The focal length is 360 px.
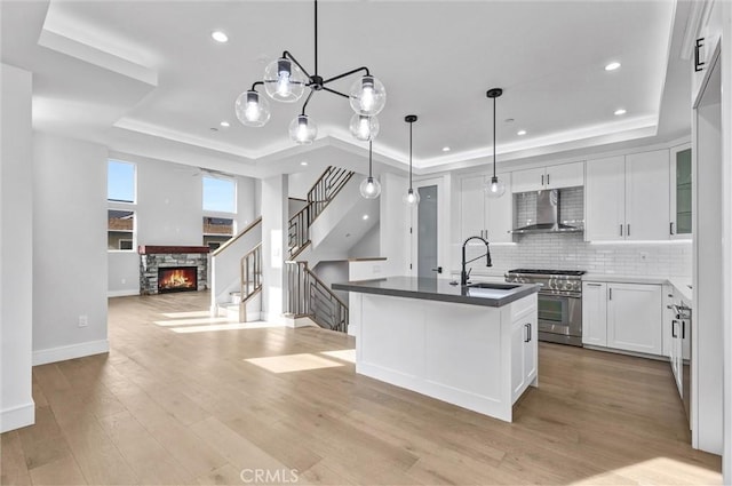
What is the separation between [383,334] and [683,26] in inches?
121

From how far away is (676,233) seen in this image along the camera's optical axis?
420 cm

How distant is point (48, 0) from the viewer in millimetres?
1953

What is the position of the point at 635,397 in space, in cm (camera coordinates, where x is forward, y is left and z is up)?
(309, -234, -134)

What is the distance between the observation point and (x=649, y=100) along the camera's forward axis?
360 centimetres

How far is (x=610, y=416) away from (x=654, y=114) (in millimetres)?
3331

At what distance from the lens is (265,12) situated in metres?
2.29

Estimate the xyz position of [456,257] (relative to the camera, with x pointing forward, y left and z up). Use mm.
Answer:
(6195, -1585, -259)

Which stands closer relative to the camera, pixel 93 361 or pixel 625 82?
pixel 625 82

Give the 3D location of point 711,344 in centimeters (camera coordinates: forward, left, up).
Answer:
(220, -214, -63)

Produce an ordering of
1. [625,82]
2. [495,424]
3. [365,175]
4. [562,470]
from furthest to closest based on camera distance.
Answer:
[365,175], [625,82], [495,424], [562,470]

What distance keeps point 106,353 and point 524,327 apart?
15.6 ft

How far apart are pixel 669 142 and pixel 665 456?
3763 mm

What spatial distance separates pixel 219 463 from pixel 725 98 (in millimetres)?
2936

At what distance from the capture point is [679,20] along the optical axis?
209cm

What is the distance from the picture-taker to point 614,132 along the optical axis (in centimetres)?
435

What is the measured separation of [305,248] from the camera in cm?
767

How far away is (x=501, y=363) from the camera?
105 inches

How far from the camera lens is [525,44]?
8.70 feet

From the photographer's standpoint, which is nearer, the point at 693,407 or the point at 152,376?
the point at 693,407

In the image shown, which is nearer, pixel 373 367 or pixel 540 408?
pixel 540 408

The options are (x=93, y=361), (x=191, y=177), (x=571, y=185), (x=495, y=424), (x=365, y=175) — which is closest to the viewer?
(x=495, y=424)

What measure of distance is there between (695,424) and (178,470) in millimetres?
3214
